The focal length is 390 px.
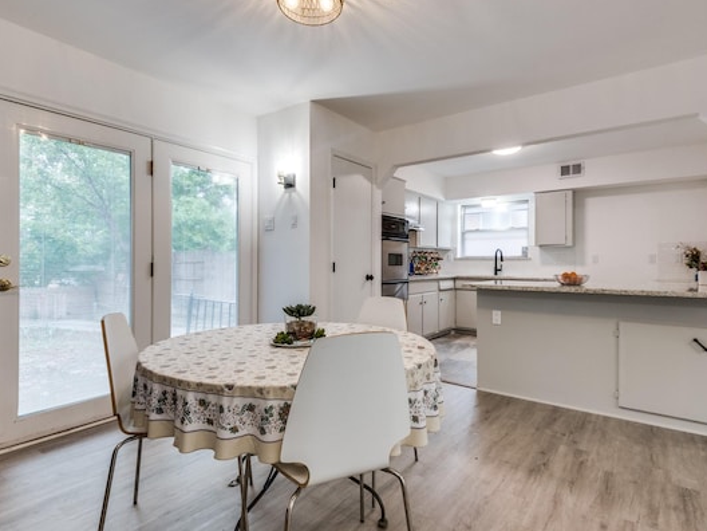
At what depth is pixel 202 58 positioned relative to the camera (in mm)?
2669

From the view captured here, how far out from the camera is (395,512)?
173cm

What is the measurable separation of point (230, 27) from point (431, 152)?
2.09 m

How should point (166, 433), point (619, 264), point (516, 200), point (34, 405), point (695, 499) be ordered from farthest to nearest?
1. point (516, 200)
2. point (619, 264)
3. point (34, 405)
4. point (695, 499)
5. point (166, 433)

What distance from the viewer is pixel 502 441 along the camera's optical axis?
2427 mm

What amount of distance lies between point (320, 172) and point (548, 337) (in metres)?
2.36

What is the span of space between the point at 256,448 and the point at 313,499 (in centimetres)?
88

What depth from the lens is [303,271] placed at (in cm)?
335

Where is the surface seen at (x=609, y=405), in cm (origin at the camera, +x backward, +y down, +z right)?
(-285, 105, 192)

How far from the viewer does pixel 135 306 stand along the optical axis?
2907 millimetres

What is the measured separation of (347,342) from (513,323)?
8.57 feet

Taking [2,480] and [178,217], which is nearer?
[2,480]

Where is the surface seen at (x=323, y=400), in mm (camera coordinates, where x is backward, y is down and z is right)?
(-1116, 388, -86)

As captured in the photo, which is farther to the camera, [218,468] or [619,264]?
[619,264]

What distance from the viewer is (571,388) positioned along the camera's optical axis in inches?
119

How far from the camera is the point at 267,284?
12.0 ft

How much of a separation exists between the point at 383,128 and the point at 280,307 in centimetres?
209

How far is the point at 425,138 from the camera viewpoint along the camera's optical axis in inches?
150

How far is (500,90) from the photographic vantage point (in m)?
3.08

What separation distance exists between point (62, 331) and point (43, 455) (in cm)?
74

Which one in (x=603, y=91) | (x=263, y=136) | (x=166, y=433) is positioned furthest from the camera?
(x=263, y=136)

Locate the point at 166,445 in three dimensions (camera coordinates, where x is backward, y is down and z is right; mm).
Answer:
(-2367, 1091, -1128)
